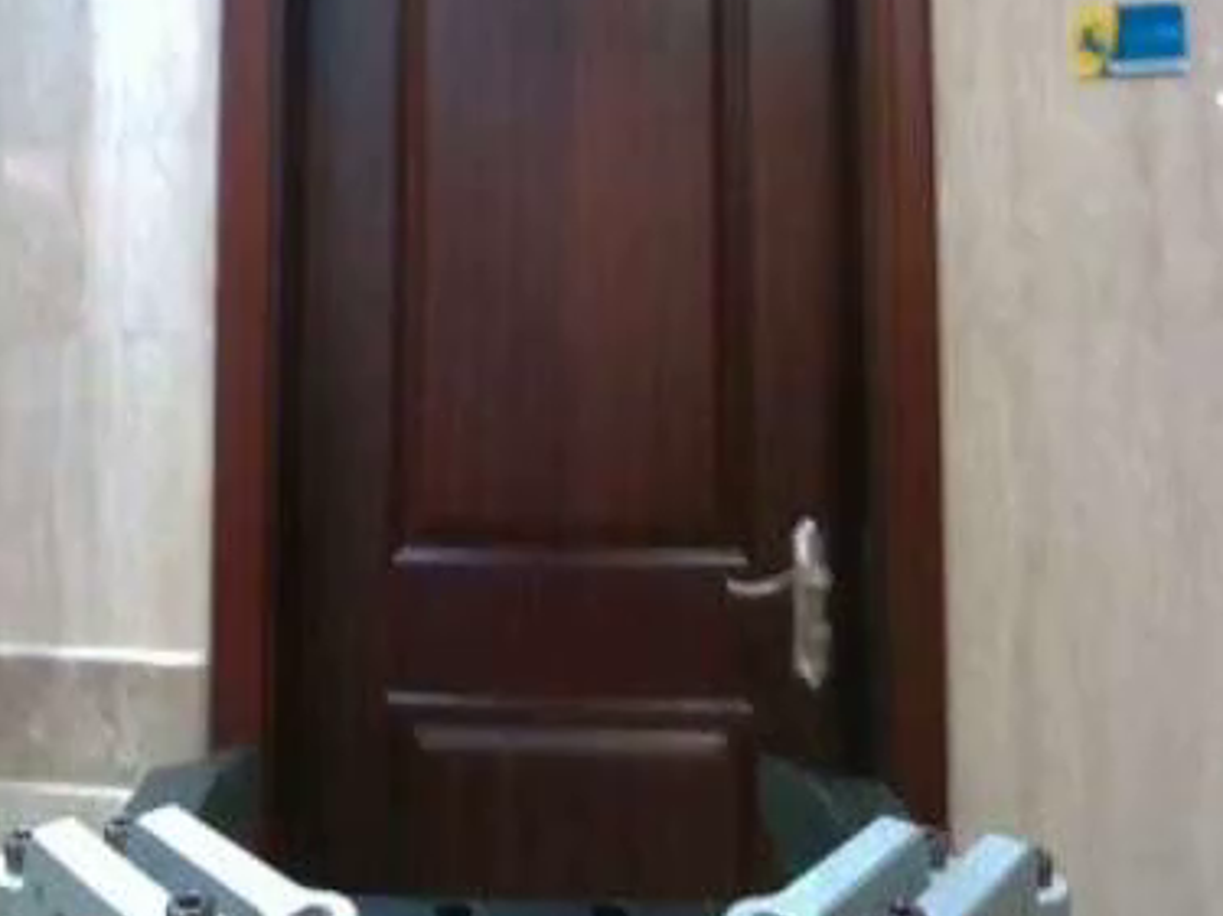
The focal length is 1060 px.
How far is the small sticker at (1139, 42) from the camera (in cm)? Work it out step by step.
Actual size: about 12.3 cm
Edges: (1074, 42), (1188, 42)
Apparent size = 1188 - 1074 = 114 px
Depth = focal length * actual size / apparent size = 1060 * 12.3 / 114 = 114.4 cm
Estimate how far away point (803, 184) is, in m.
1.30
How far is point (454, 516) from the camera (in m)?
1.30
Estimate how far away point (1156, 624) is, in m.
1.13
